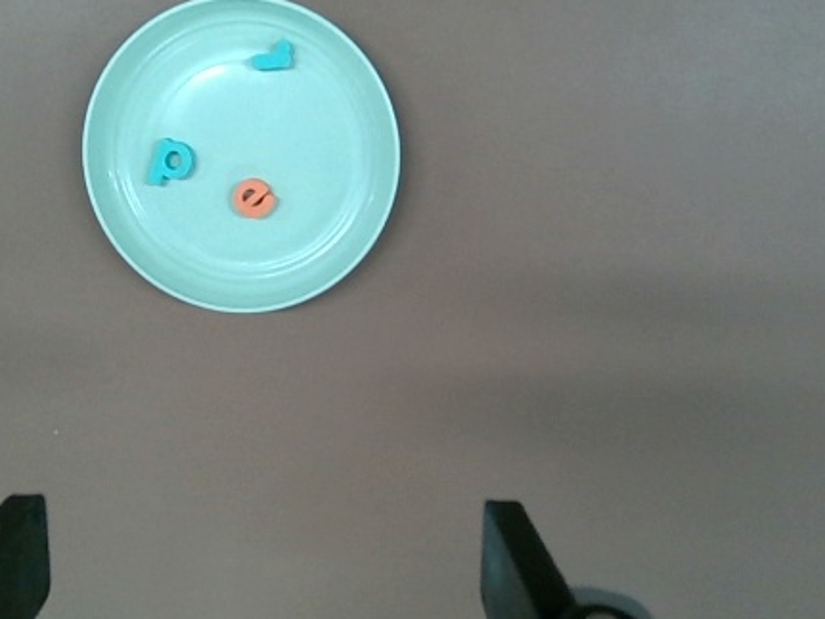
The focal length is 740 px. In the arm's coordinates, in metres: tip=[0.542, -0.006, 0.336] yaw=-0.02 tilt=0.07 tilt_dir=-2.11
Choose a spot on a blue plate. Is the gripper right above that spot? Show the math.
Blue plate: at (259, 89)
Where the gripper would land: (315, 251)
Gap right in the image ≈ -0.035 m
Gap up in the image ≈ 0.104 m
Image right, in the arm's axes = (cos(yaw), sin(yaw)) = (cos(-0.02), sin(-0.02)) = (1.000, -0.020)
Image up, in the arm's axes = (-sin(yaw), cos(yaw)) = (0.020, 1.000)
Move = gap right * image right + gap up * image up = -0.035 * (1.000, -0.020) + 0.104 * (0.020, 1.000) = (-0.033, 0.105) m
Goal = tip + move = (0.542, -0.006) + (-0.033, 0.105) = (0.509, 0.099) m
Length of the move = sqrt((-0.033)^2 + 0.105^2) = 0.110 m
Lined up (within 0.02 m)? 0.110 >= 0.02, so no
